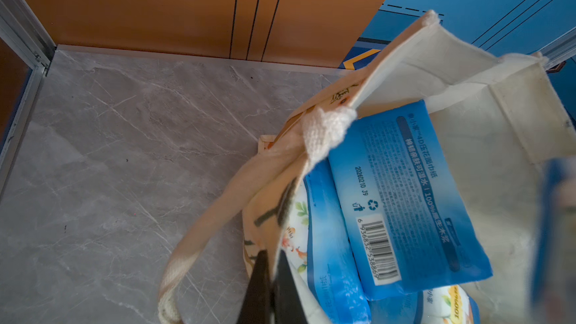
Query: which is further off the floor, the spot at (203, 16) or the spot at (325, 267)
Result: the spot at (325, 267)
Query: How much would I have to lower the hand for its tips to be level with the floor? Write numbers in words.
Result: two hundred fifty-nine millimetres
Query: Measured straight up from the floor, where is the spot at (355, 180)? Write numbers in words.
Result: one hundred eighty-eight millimetres
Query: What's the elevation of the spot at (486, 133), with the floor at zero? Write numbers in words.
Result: two hundred thirty-five millimetres
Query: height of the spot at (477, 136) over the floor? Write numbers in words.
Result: two hundred twenty-nine millimetres
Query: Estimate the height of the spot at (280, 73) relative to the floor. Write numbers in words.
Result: zero millimetres
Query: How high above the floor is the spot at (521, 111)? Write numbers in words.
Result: two hundred sixty-one millimetres
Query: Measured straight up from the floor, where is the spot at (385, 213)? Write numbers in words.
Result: one hundred ninety-four millimetres
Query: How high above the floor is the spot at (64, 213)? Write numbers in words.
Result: zero millimetres
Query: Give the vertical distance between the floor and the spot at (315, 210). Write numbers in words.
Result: one hundred sixty-nine millimetres
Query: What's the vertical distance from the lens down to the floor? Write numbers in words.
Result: three hundred sixty-four millimetres
